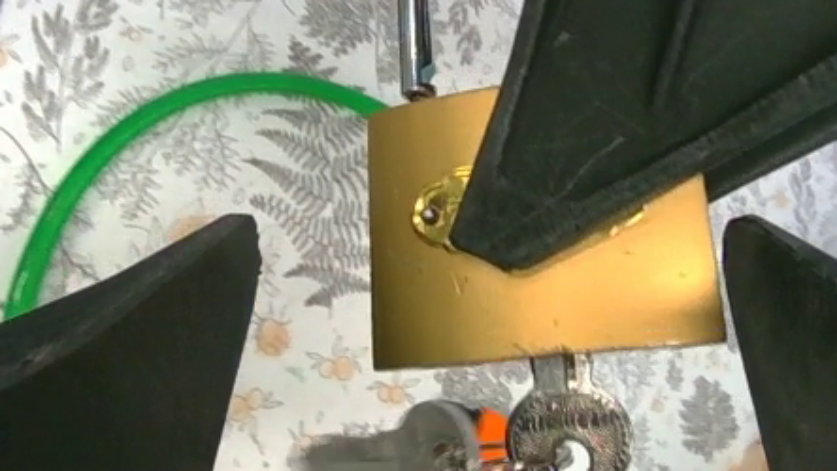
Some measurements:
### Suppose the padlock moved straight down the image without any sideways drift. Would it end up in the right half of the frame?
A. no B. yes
B

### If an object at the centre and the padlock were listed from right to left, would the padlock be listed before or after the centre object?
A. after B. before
B

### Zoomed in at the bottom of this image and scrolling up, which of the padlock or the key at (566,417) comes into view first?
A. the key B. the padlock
A

